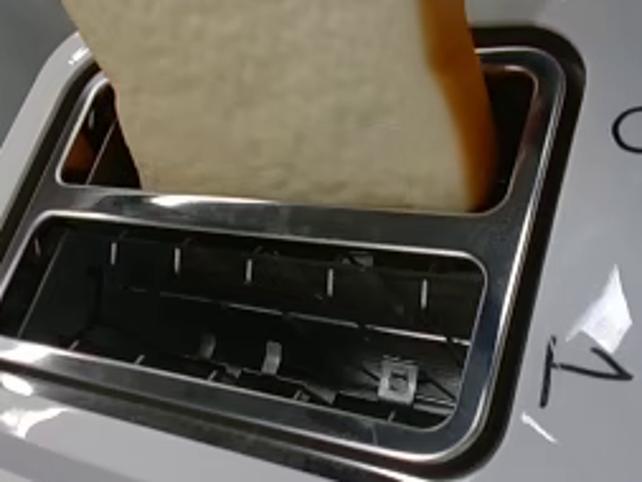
**Question:** Need to know the nearer one: point (257, 3) or point (247, 191).
**Answer:** Point (257, 3)

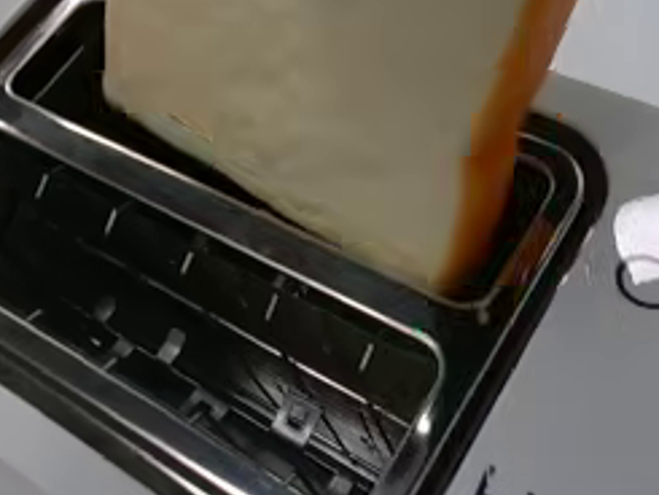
**Question:** Need to know the nearer one: point (593, 464) or point (30, 345).
**Answer:** Point (593, 464)

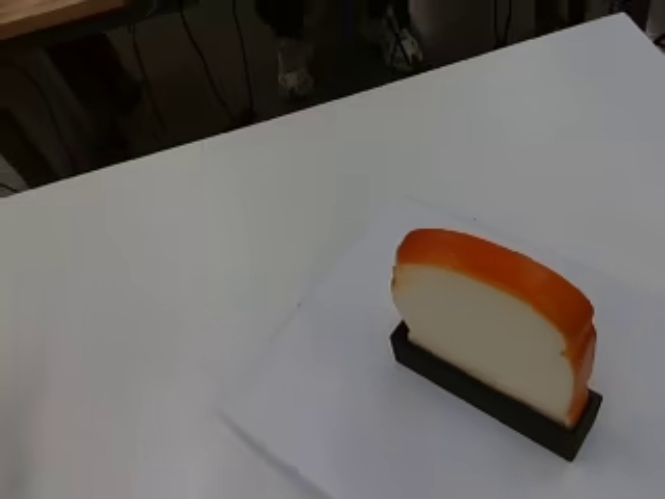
**Question:** Need to know the nearer one: point (393, 383) or point (424, 138).
**Answer:** Point (393, 383)

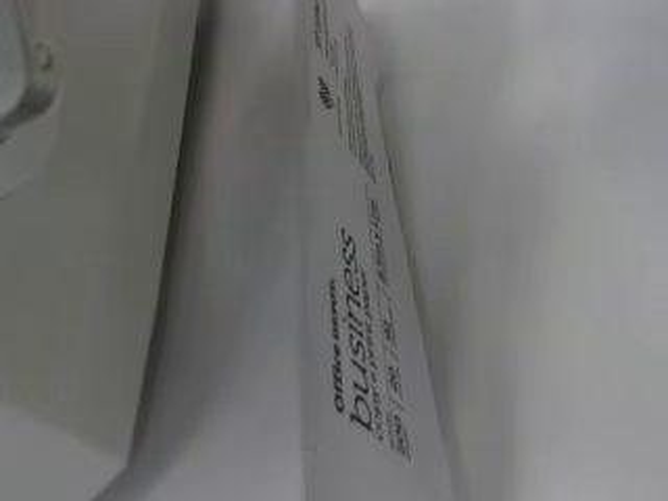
**Question:** Need to know the nearer one: point (600, 159) or point (412, 107).
**Answer:** Point (600, 159)

